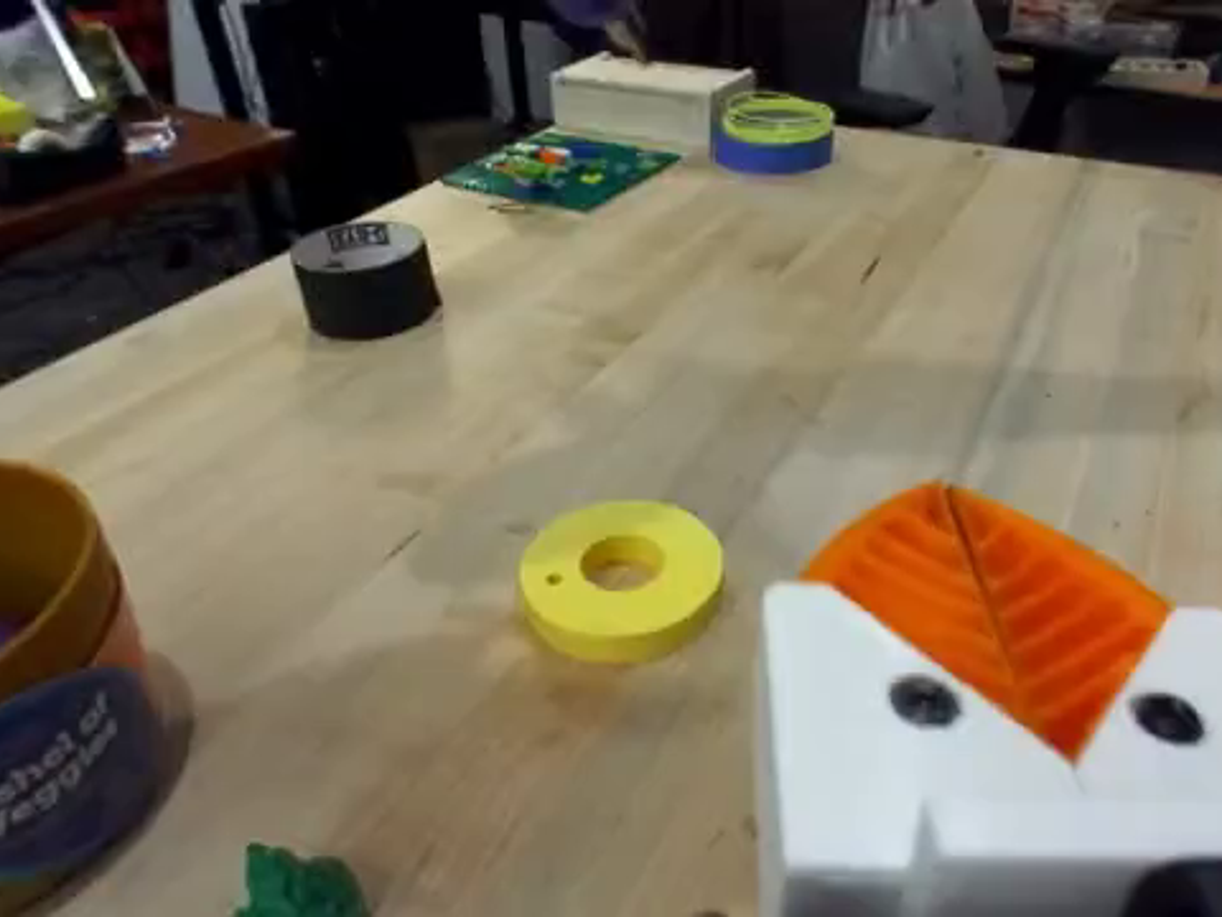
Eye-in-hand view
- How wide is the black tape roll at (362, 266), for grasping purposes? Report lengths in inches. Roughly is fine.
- 3 inches
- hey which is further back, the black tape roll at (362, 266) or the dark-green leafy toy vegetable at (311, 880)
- The black tape roll
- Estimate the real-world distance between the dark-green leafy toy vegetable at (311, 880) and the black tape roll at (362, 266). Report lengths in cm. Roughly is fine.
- 42 centimeters
